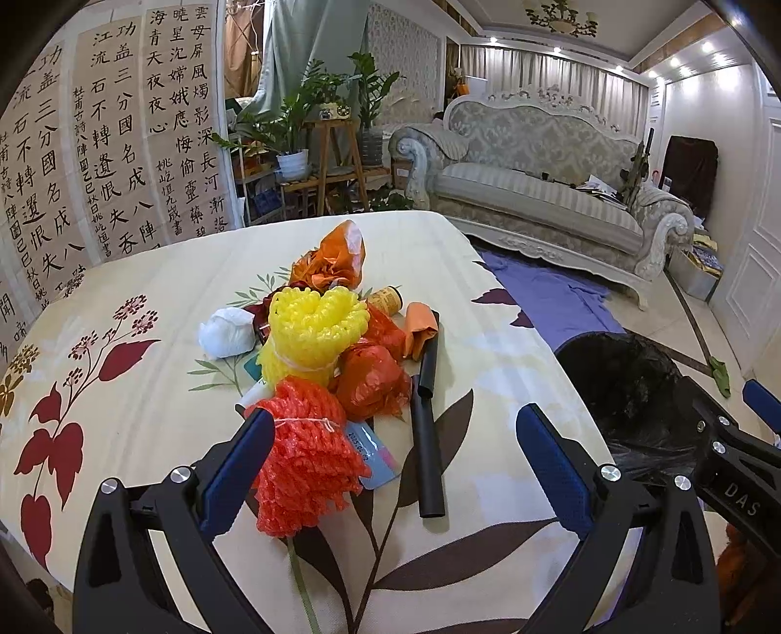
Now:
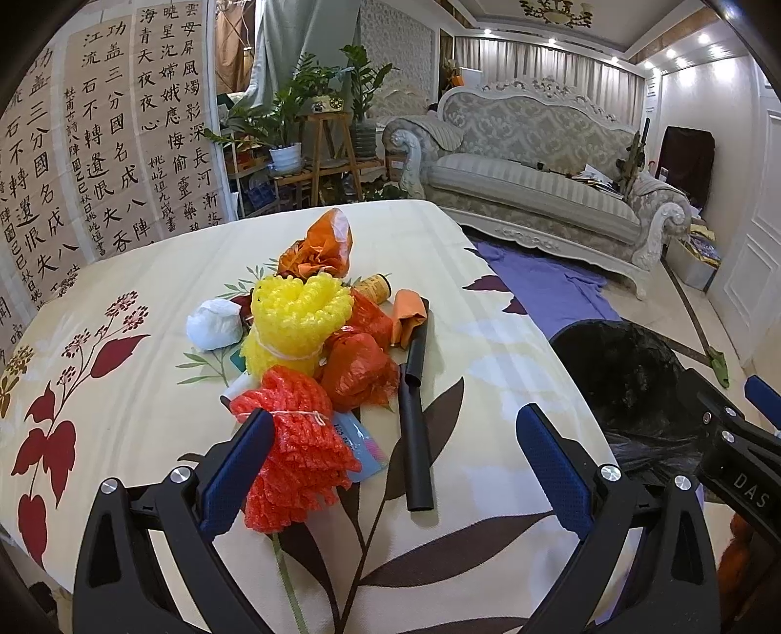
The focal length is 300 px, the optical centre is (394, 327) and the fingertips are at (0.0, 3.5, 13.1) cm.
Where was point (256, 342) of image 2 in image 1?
[273, 353]
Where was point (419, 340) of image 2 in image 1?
[430, 353]
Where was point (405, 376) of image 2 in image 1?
[418, 387]
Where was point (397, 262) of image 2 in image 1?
[406, 274]
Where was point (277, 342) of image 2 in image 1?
[293, 354]
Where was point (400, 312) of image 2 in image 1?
[413, 325]
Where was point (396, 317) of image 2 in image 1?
[409, 330]
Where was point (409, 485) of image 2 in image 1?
[421, 492]
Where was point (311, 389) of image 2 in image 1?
[321, 397]
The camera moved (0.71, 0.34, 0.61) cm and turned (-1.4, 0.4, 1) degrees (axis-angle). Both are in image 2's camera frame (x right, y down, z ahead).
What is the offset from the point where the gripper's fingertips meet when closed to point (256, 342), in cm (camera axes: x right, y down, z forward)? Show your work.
Match in image 1: (273, 353)
Lens distortion: too large to triangulate
Depth by eye ≈ 14.9 cm
Right of the camera ≈ -7.4 cm
Down from the camera ≈ 0.8 cm
Offset = (right, down, depth) - fingertips = (-7.4, 0.8, 14.9) - (0.0, 3.5, 13.1) = (-7.4, -2.7, 1.8) cm
Is that point where the fingertips would close? no
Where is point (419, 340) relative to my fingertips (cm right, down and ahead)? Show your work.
Match in image 1: (430, 353)
Lens distortion: small
With the camera's turn undone = (430, 353) rotated by (1.4, -0.4, -1) degrees = (428, 345)
Parallax in x = 428 - 419 = 9 px, too small to triangulate
Depth by eye ≈ 20.0 cm
Right of the camera = (x - centre x) · depth / focal length = (419 - 394) · 20.0 / 300 = 1.7 cm
Down from the camera = (y - centre y) · depth / focal length = (340 - 327) · 20.0 / 300 = 0.9 cm
Offset = (right, down, depth) - fingertips = (1.7, 0.9, 20.0) - (0.0, 3.5, 13.1) = (1.7, -2.6, 6.9) cm
Is that point where the fingertips would close? no
